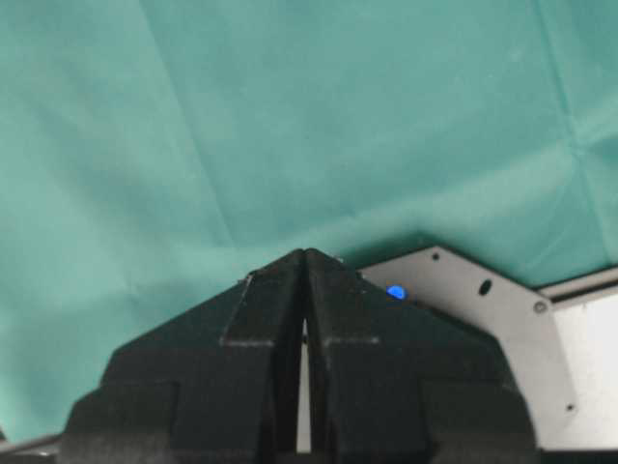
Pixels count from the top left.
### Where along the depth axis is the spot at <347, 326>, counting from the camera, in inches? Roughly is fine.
4 inches or so.

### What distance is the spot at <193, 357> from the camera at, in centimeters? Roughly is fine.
It's about 9 centimeters away.

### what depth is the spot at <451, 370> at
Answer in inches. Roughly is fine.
That's 3 inches.

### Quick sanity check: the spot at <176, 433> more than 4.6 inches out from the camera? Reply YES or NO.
NO

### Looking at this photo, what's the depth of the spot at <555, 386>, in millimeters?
Roughly 350 millimeters.

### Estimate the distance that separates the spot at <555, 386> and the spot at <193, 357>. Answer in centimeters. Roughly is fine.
They're about 31 centimeters apart.

